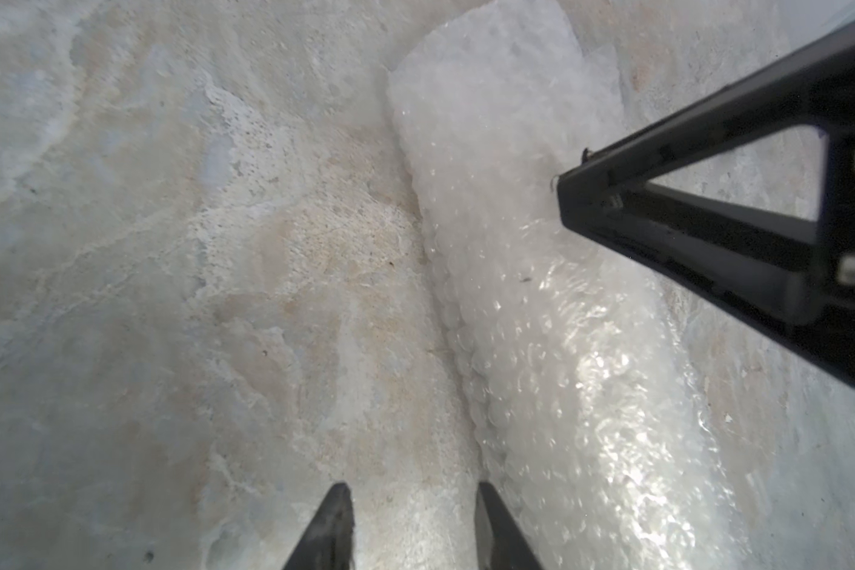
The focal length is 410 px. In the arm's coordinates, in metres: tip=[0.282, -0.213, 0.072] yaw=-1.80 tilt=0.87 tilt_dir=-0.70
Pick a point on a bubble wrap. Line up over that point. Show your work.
Bubble wrap: pixel (626, 461)
Spot straight below the gripper: (334, 461)
Offset right in the image ≈ 0.077 m
Offset up in the image ≈ 0.003 m
Image right, in the arm's axes = (cos(yaw), sin(yaw)) = (cos(-1.80), sin(-1.80)) = (-0.227, -0.974)
Image up, in the arm's axes = (-sin(yaw), cos(yaw)) = (0.974, -0.227)
Move = offset right · image right + offset up · image up = 0.077 · (-0.227, -0.974) + 0.003 · (0.974, -0.227) = (-0.015, -0.076) m
New position = tip + move = (0.282, -0.213) + (-0.015, -0.076) = (0.267, -0.289) m
Distance to move = √((-0.015)² + (-0.076)²) = 0.077 m
Lined up already (within 0.02 m)? 0.077 ≥ 0.02, so no
